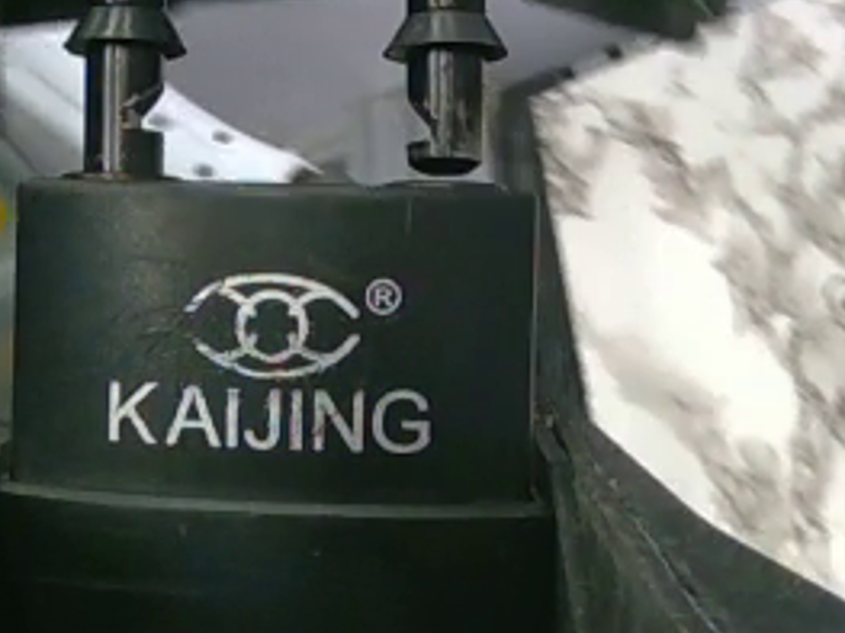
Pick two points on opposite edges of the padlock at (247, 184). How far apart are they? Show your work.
Physical span ≈ 4.5 cm
Edges: (27, 184), (486, 184)
Apparent span = 486 − 27 = 459 px
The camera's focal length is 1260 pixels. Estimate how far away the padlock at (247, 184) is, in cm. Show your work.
Distance from the camera = focal length × physical span ÷ apparent span = 1260 × 4.5 ÷ 459 = 12.4 cm
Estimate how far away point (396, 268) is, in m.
0.120
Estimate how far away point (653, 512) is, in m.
0.108
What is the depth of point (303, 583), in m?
0.118
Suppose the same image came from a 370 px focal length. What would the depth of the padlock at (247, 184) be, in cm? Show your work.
Distance from the camera = focal length × physical span ÷ apparent span = 370 × 4.5 ÷ 459 = 3.6 cm
